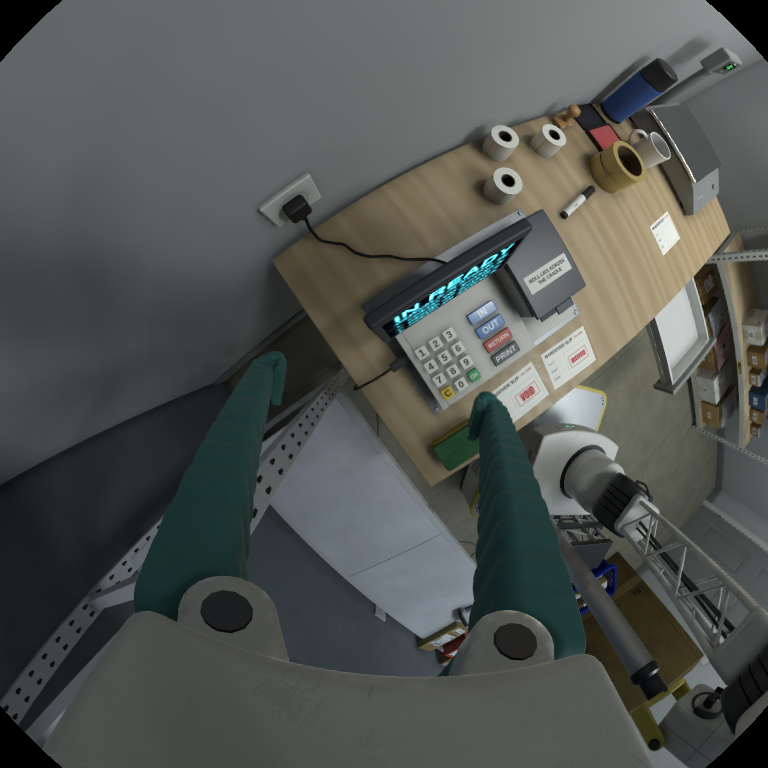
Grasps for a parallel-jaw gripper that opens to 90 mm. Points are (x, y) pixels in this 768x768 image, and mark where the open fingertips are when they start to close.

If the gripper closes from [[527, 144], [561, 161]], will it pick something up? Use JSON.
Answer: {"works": false, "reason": "slips"}

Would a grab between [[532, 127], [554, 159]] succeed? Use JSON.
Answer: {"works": true}

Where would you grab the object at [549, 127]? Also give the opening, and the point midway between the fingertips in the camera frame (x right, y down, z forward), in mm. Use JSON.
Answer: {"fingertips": [[533, 129], [561, 154]], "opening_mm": 78, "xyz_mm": [346, -512, 425]}

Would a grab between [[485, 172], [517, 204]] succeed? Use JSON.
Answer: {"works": true}

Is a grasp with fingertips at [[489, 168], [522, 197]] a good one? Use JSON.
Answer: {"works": true}

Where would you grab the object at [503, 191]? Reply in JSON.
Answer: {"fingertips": [[486, 174], [517, 201]]}

